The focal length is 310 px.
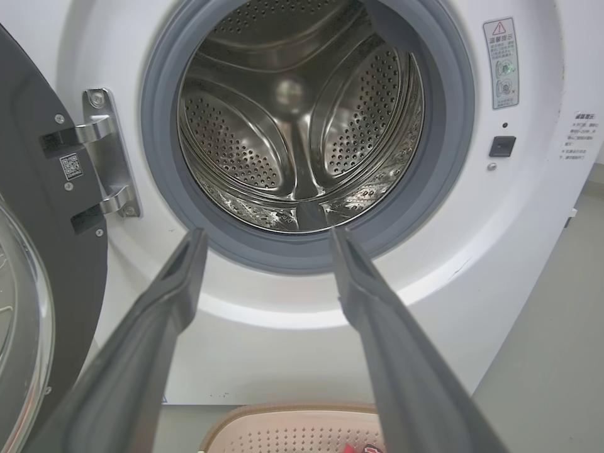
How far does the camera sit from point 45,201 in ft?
0.777

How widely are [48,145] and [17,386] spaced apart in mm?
186

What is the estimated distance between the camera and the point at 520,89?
312 mm

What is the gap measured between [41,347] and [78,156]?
0.533 ft

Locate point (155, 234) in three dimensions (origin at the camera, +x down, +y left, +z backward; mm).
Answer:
(11, 181, -371)

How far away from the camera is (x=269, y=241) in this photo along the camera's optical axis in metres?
0.438

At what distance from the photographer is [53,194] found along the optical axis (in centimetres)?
24.2

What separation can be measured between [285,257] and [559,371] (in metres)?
0.642

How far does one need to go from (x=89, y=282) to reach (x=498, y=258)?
18.16 inches

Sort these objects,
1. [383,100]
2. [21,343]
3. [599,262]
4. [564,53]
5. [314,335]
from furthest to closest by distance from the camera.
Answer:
[599,262]
[383,100]
[314,335]
[564,53]
[21,343]

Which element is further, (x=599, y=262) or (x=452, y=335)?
(x=599, y=262)

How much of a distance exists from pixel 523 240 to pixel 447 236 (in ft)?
0.273

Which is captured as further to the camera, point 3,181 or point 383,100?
point 383,100

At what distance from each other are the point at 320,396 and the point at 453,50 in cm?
52.7

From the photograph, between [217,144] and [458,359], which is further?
[217,144]

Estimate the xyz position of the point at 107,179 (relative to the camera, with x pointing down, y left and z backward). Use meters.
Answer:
(-0.051, 0.212, -0.322)

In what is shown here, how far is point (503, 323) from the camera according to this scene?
0.465m

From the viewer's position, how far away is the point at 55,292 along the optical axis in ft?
0.841

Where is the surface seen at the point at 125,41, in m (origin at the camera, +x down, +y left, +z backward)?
(-0.169, 0.160, -0.263)

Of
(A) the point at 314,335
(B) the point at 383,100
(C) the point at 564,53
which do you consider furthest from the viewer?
(B) the point at 383,100

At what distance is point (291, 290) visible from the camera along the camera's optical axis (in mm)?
433

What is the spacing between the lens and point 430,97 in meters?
0.341

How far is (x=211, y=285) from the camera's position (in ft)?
1.371
